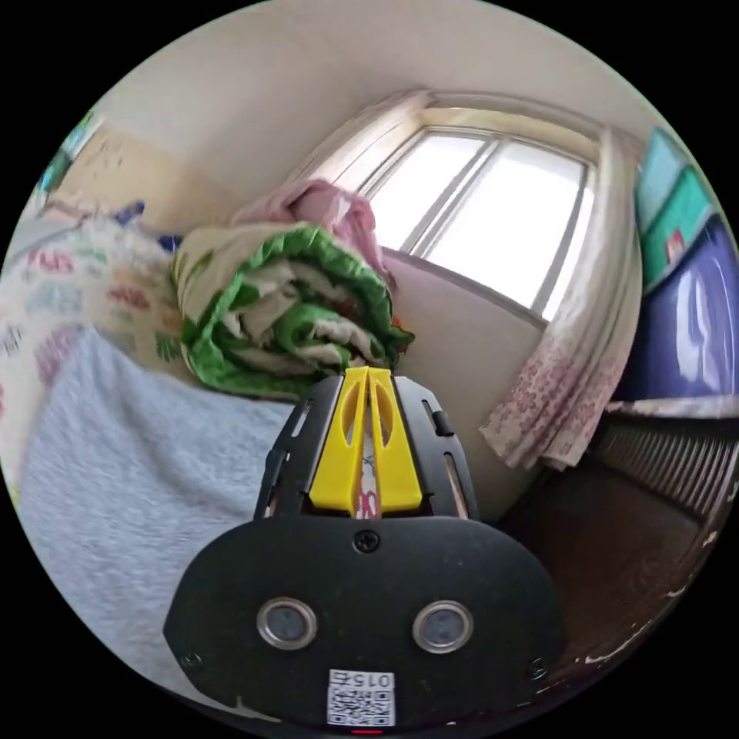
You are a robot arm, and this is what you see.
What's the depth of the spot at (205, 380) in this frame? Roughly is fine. approx. 13 inches
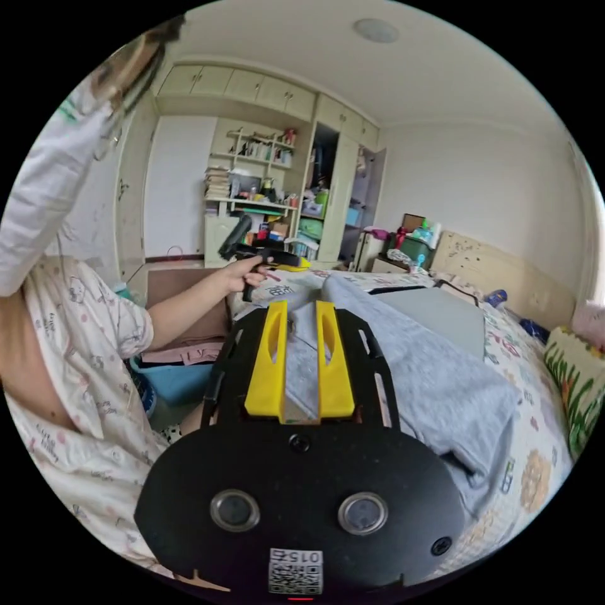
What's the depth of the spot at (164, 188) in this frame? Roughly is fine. approx. 80 inches
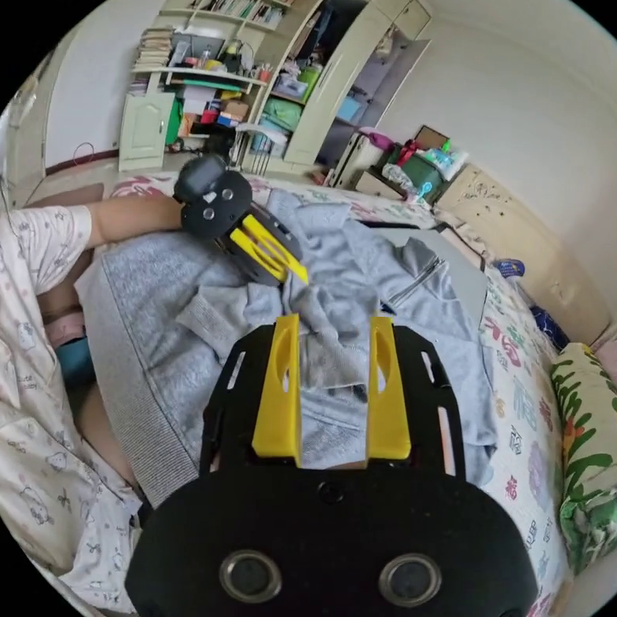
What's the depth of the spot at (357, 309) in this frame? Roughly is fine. approx. 15 inches
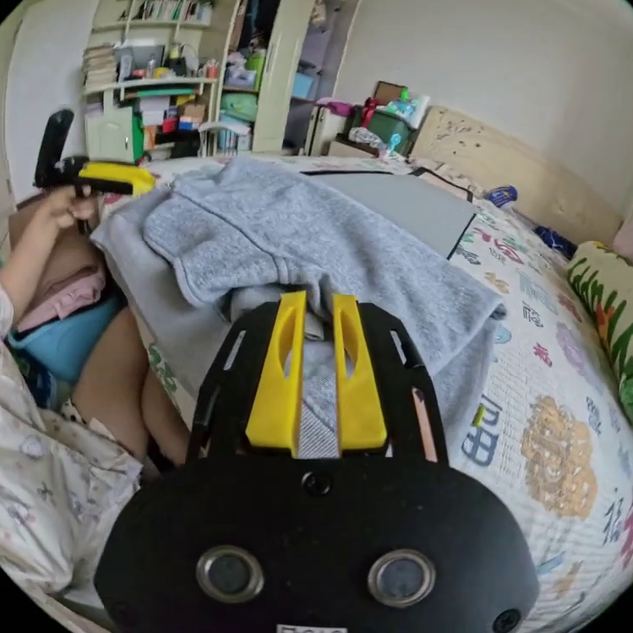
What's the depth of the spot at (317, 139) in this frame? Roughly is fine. approx. 92 inches
